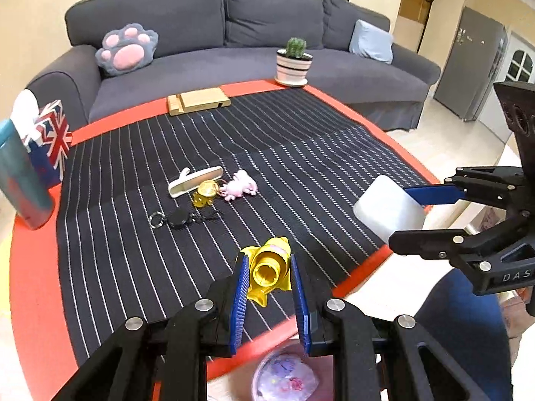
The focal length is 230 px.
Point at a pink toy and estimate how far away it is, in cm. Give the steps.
Pixel: (242, 186)
Opposite edges: (226, 201), (251, 178)
Apparent size = sqrt((251 - 226)^2 + (201 - 178)^2) = 34 px
Physical size ≈ 4.3 cm
Depth = focal length * physical size / apparent size = 230 * 4.3 / 34 = 29.1 cm
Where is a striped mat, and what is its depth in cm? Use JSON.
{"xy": [304, 159], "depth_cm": 35.3}
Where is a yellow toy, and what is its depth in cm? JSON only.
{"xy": [268, 269], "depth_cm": 12.3}
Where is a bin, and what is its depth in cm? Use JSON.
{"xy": [289, 386], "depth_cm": 46.7}
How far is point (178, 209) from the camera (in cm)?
25.5
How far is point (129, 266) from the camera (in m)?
0.21
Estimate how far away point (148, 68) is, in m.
0.74
